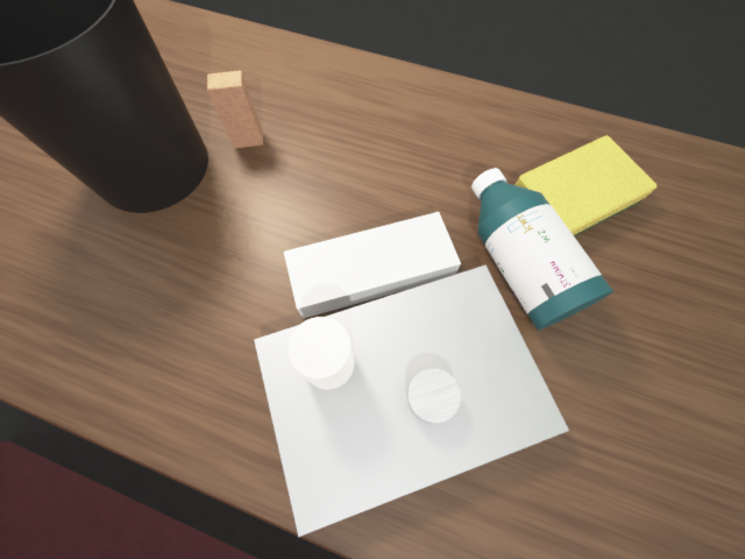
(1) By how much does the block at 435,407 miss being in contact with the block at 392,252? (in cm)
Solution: 0.6
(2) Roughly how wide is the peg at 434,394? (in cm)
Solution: 3.9
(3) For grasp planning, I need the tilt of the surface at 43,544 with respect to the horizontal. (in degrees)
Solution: 90
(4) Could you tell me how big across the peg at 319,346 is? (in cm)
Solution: 4.2
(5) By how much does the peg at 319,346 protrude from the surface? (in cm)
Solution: 5.8
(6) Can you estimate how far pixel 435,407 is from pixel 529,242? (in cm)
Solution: 15.0
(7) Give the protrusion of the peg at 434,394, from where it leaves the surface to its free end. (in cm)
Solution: 1.9
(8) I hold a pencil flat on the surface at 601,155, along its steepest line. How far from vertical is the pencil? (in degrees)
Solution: 90
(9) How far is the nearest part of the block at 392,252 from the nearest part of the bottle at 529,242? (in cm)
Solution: 2.8
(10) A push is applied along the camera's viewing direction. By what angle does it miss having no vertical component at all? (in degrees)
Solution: 67
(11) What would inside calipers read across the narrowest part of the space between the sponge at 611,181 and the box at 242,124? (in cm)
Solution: 27.6
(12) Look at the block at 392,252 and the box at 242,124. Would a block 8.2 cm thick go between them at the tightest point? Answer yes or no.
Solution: yes
